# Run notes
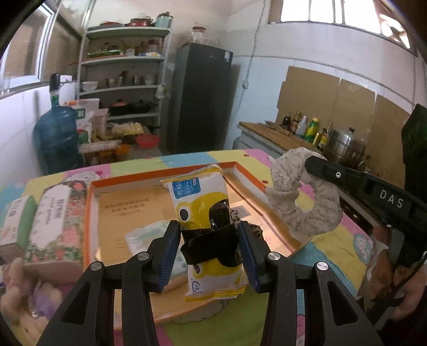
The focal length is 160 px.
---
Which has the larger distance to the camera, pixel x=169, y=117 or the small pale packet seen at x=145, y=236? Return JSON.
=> {"answer": "pixel x=169, y=117"}
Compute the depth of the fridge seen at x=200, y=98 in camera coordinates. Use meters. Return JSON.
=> {"answer_m": 1.72}
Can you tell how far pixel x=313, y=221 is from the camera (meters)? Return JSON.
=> {"answer_m": 0.14}
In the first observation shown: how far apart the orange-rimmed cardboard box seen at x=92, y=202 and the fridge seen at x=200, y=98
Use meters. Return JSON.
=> {"answer_m": 1.81}
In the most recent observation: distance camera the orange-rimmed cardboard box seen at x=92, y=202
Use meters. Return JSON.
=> {"answer_m": 0.21}
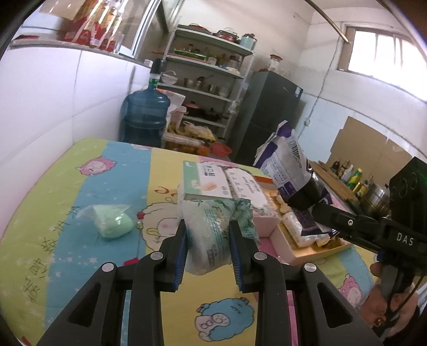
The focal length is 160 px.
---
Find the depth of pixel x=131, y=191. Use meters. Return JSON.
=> {"answer_m": 0.26}
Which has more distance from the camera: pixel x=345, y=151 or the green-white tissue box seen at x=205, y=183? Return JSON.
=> {"answer": "pixel x=345, y=151"}
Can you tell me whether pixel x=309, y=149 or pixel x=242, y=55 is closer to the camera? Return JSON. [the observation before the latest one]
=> {"answer": "pixel x=309, y=149"}
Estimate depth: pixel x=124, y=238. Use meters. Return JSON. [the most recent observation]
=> {"answer_m": 0.19}
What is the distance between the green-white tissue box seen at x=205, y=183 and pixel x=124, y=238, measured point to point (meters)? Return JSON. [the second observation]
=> {"answer_m": 0.14}
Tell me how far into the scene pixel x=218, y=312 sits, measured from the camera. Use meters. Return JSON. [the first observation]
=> {"answer_m": 0.14}
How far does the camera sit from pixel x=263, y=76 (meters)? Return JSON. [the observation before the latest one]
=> {"answer_m": 1.48}
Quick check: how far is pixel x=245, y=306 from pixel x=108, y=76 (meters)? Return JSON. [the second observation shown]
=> {"answer_m": 0.76}
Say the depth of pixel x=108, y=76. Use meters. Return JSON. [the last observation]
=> {"answer_m": 0.44}
